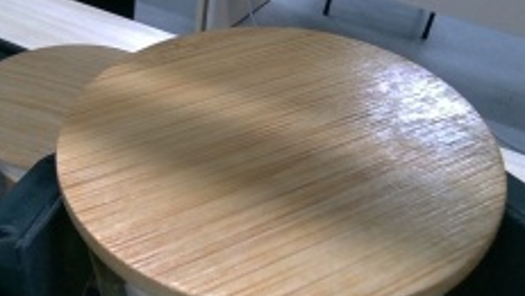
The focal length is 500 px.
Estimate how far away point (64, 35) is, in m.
0.401
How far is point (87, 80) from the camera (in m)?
0.168
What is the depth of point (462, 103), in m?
0.074
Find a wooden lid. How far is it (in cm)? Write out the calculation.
Location: (282, 169)
Endpoints: (59, 170), (506, 190)
Size in pixels = √((506 − 59)² + (190 − 170)²) = 447 px
Real size ≈ 5.4 cm
Distance = focal length × real size ÷ size in pixels = 500 × 5.4 ÷ 447 = 6.0 cm
